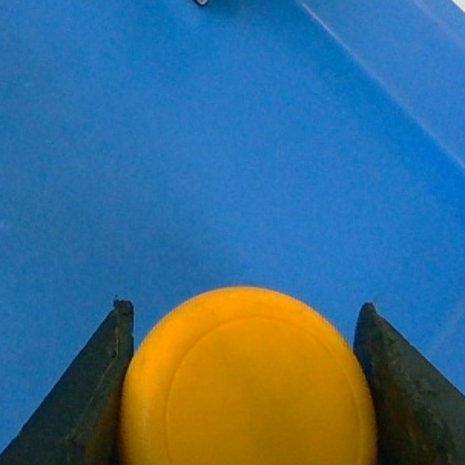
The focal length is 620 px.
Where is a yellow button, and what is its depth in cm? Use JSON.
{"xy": [249, 439], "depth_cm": 7.9}
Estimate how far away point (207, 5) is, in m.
0.22
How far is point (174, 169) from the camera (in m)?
0.19
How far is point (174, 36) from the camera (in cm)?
20.8
